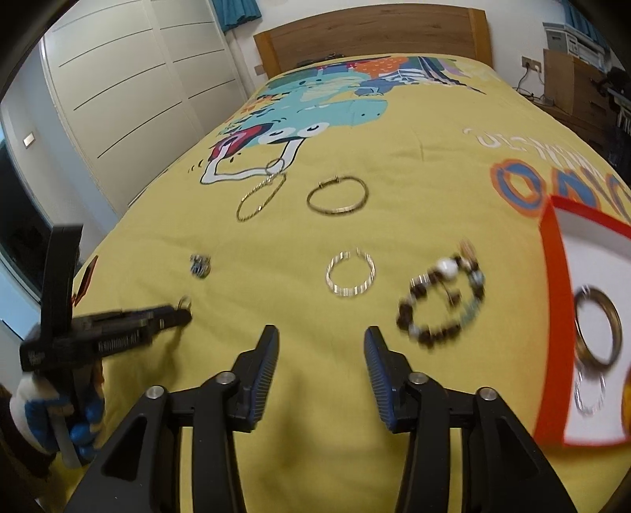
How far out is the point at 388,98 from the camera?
51.5 cm

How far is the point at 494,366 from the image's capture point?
116mm

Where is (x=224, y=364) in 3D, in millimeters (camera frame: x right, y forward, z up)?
(-76, 172, -74)

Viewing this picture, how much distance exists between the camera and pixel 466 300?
148 mm

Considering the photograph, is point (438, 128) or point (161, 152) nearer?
point (438, 128)

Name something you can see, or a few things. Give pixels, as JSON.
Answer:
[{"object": "silver hoop", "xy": [577, 396]}, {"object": "silver bangle", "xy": [331, 285]}, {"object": "wooden headboard", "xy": [375, 35]}, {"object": "ring", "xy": [185, 302]}, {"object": "beaded bracelet", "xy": [406, 311]}, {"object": "red box", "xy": [552, 245]}]

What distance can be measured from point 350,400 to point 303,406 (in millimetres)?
30

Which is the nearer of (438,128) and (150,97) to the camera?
(438,128)

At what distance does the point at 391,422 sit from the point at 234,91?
2.060 metres

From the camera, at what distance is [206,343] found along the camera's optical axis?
189 mm

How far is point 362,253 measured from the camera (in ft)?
0.657

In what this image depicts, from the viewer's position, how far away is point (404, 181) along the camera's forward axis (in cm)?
24.8

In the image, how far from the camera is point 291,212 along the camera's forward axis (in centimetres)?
26.4

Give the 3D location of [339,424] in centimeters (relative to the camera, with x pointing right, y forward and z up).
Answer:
(1.1, 12.4, -9.2)

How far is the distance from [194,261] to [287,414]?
208 mm

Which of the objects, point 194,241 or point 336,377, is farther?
point 194,241

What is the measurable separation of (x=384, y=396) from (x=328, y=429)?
0.073 m

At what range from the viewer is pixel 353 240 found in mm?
213
